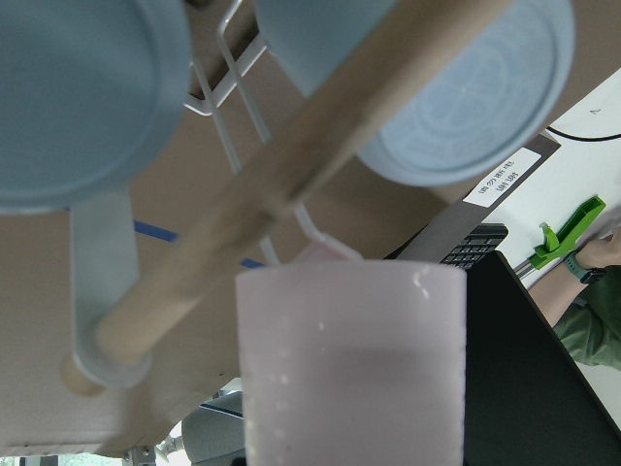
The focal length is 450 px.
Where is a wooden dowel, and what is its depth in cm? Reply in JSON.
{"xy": [421, 34], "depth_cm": 7.0}
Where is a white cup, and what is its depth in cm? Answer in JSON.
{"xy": [352, 345], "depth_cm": 9.9}
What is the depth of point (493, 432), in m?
0.423
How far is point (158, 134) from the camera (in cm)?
8.6
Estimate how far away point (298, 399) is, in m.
0.101
